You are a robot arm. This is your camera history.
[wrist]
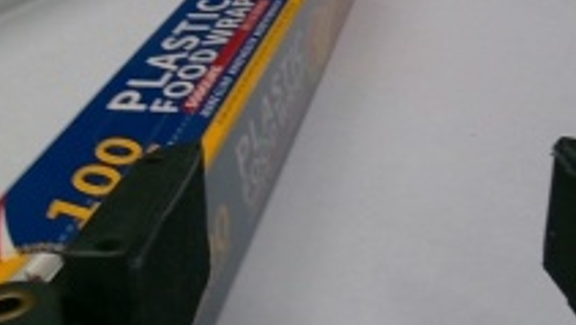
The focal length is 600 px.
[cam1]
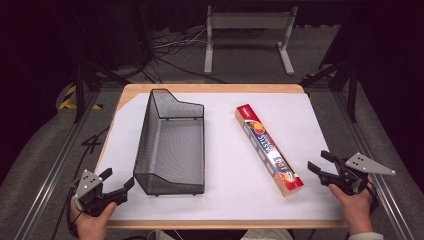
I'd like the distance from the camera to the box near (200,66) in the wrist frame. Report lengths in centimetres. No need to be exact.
21
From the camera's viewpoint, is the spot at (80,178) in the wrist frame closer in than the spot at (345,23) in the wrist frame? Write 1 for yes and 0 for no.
1
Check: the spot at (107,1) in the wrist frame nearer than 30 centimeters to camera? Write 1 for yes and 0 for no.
0
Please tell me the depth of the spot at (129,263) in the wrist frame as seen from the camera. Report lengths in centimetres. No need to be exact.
7
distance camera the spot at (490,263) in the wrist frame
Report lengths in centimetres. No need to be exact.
21
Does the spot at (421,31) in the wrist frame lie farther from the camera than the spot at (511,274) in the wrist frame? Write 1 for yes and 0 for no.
1
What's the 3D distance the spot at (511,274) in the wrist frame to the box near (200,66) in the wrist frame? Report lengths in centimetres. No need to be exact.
13
